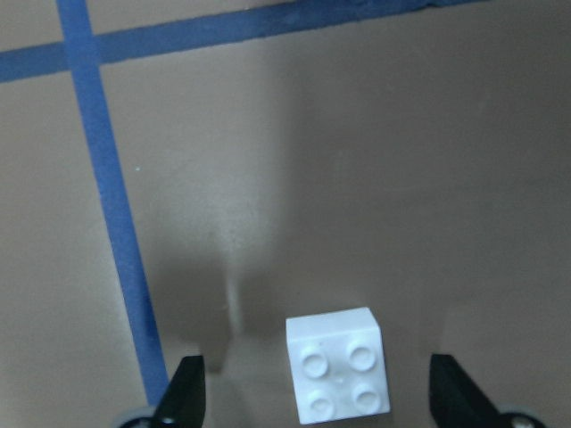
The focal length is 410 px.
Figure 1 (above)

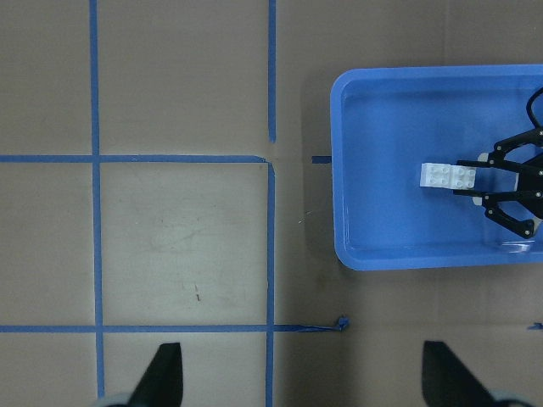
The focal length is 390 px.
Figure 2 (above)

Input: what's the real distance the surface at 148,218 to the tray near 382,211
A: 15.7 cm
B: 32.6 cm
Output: B
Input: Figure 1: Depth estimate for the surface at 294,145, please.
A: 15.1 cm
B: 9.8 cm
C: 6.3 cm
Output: A
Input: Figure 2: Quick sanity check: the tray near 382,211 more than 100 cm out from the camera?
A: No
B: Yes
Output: A
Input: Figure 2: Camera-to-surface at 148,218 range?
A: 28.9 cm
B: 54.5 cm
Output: B
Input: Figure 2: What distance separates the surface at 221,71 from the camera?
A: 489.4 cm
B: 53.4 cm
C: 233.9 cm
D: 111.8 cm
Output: B
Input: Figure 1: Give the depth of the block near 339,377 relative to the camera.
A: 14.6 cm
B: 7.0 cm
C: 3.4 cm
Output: A
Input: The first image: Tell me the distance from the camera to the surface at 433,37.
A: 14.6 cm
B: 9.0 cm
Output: A
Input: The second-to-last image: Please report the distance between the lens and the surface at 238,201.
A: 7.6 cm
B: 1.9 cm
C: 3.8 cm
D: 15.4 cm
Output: D
